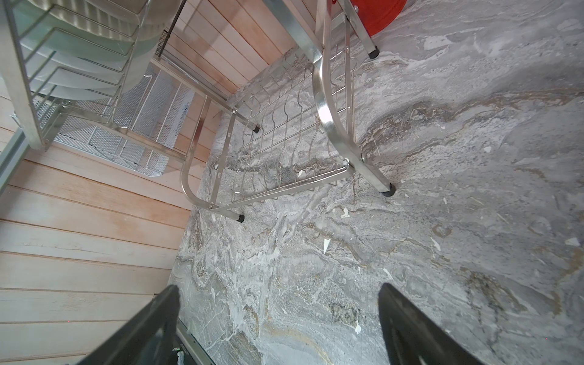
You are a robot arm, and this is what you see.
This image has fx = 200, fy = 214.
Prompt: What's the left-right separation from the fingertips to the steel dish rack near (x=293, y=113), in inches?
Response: right by 1.5

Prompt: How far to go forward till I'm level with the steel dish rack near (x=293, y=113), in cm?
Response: 41.0

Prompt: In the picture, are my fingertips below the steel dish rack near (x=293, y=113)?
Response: yes

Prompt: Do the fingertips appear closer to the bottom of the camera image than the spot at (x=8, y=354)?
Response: no

